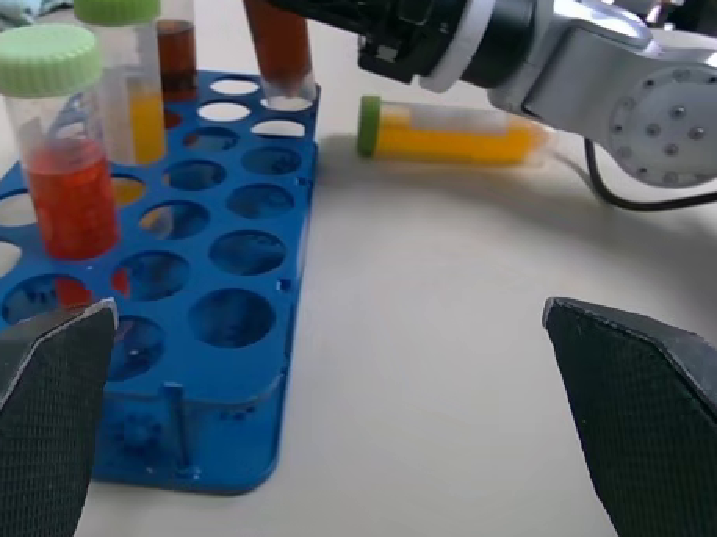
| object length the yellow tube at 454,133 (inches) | 4 |
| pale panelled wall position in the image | Pale panelled wall not visible. |
